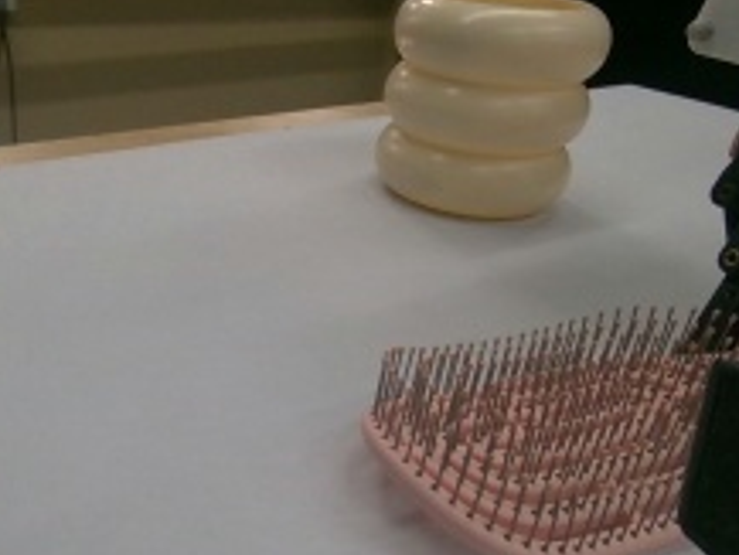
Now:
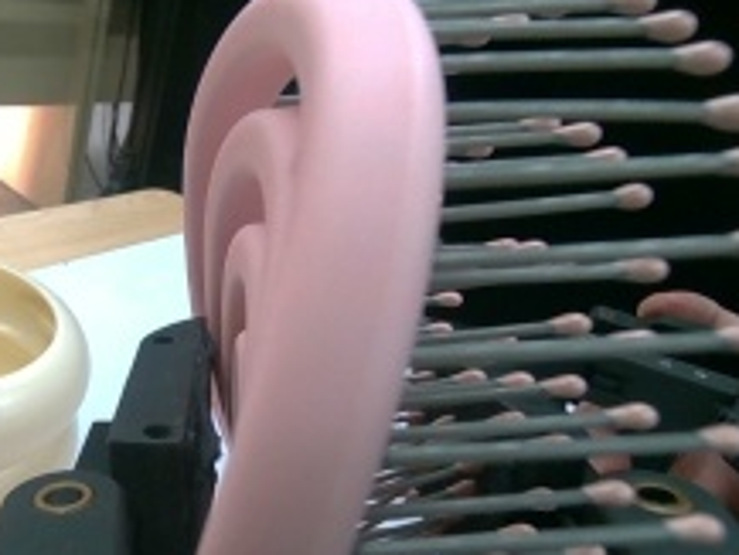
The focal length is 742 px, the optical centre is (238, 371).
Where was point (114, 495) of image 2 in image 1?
on the gripper
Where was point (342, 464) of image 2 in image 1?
out of view
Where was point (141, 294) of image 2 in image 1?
hidden
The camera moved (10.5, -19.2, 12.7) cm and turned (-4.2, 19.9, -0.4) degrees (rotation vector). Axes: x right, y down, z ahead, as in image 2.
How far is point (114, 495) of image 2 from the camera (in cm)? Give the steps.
Match in image 1: it moves with the camera, so can't triangulate
Depth by eye ~ 7.6 cm
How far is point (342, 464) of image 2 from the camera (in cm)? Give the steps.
Match in image 1: out of view, so can't triangulate
Depth by eye ~ 5.0 cm
